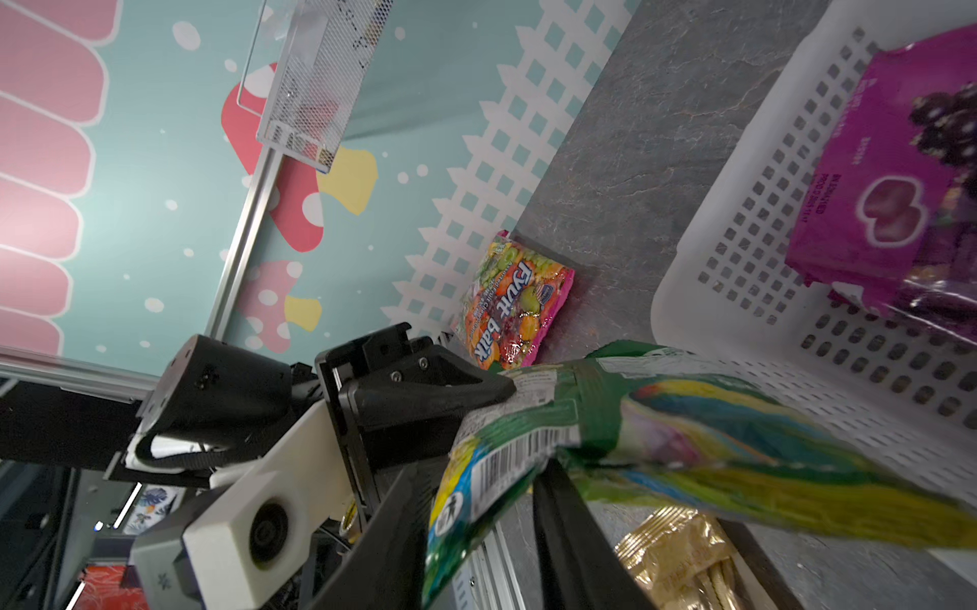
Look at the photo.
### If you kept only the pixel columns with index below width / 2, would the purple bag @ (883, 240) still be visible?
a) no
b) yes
a

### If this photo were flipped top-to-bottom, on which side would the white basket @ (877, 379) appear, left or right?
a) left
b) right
b

